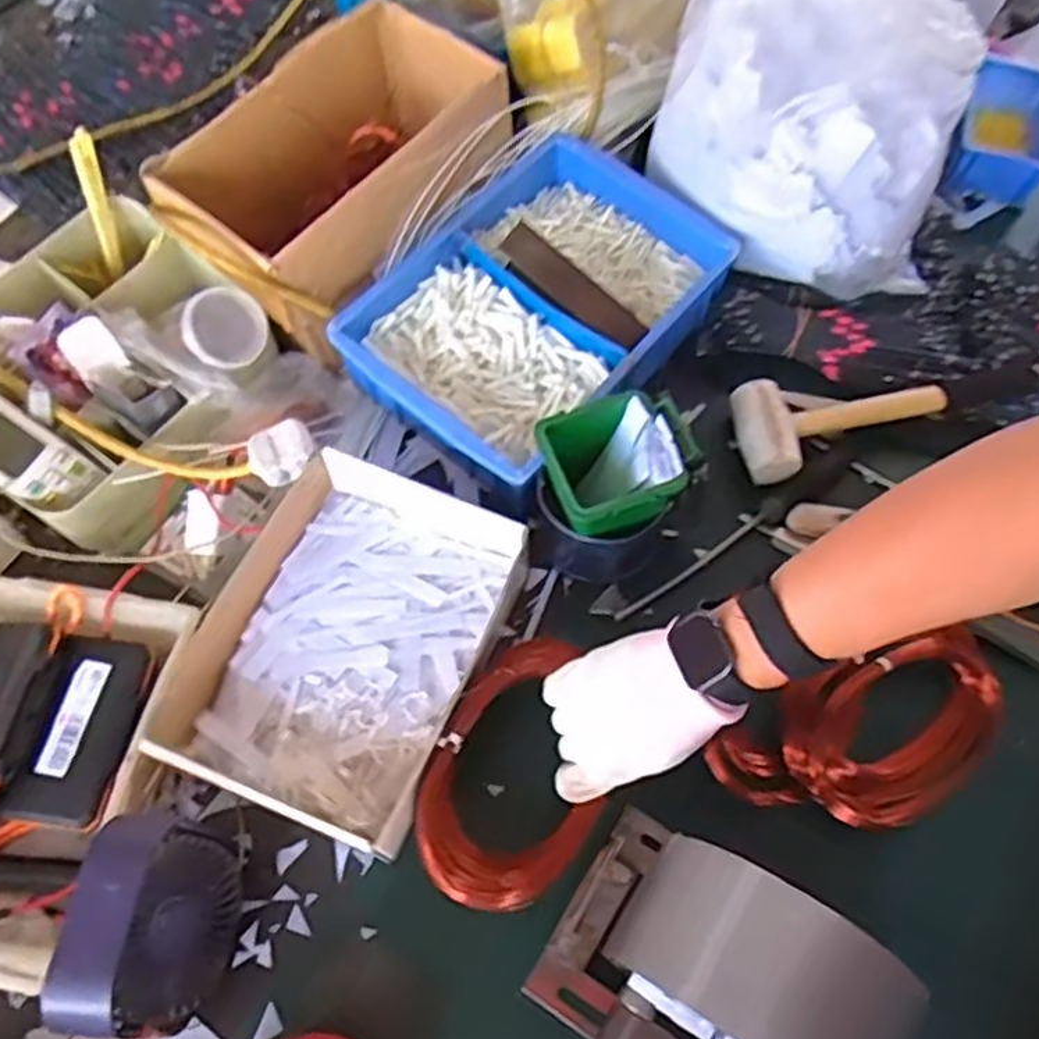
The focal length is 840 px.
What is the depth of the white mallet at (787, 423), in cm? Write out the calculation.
Opposite edges: (748, 477), (944, 390)
Actual size ≈ 17.9 cm
Size in pixels = √((944 − 748)² + (477 − 390)²) = 214 px
Depth = focal length × actual size ÷ size in pixels = 840 × 17.9 ÷ 214 = 70.3 cm
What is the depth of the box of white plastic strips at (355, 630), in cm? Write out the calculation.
Opposite edges: (416, 480), (263, 808)
Actual size ≈ 25.7 cm
Size in pixels = √((416 − 263)² + (808 − 480)²) = 362 px
Depth = focal length × actual size ÷ size in pixels = 840 × 25.7 ÷ 362 = 59.6 cm
